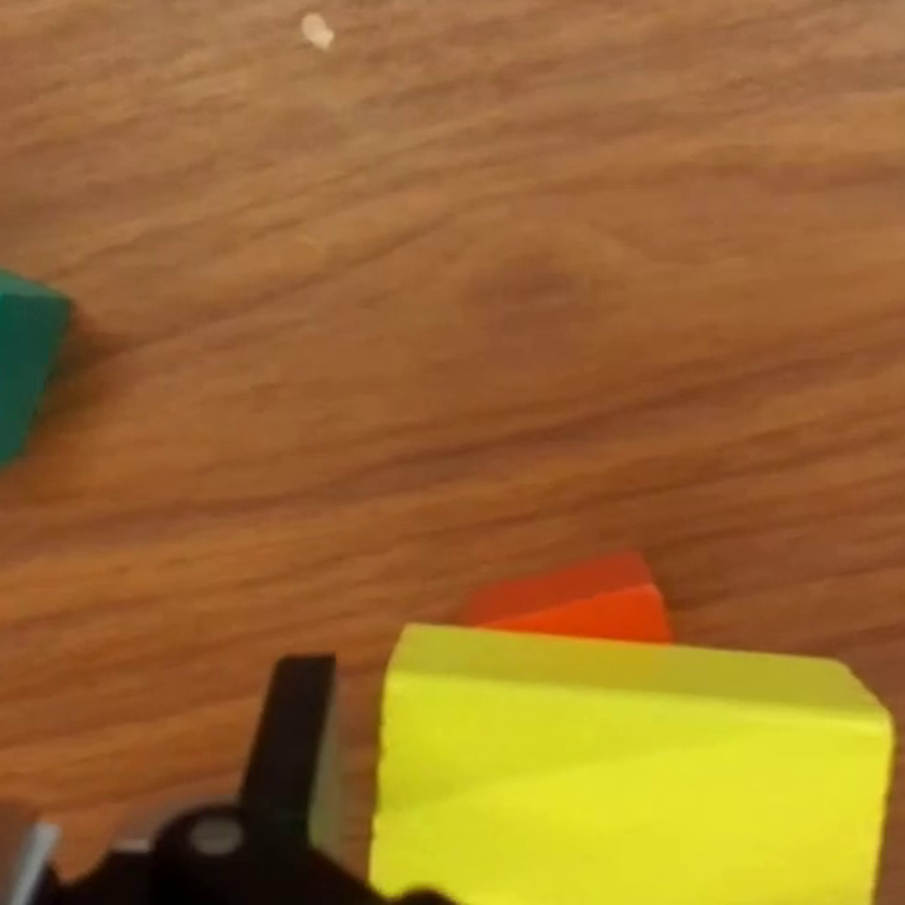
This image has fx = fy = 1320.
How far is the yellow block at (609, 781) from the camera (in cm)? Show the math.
True size: about 6.2 cm
Endpoints: (381, 761), (884, 806)
Apparent size = sqrt((884 - 381)^2 + (806 - 761)^2) = 505 px
Depth = focal length * true size / apparent size = 1320 * 6.2 / 505 = 16.2 cm
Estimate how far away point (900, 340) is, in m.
0.211
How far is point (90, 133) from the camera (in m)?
0.214
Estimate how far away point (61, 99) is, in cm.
21.3
